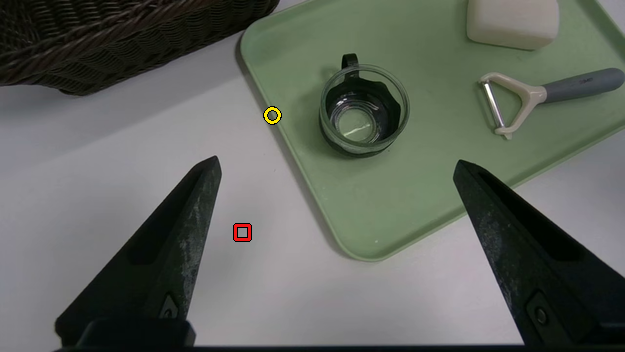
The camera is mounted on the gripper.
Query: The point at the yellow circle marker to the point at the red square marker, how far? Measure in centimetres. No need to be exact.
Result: 11 cm
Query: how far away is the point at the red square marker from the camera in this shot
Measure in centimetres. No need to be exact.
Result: 29 cm
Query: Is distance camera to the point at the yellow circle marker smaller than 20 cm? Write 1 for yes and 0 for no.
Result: 0
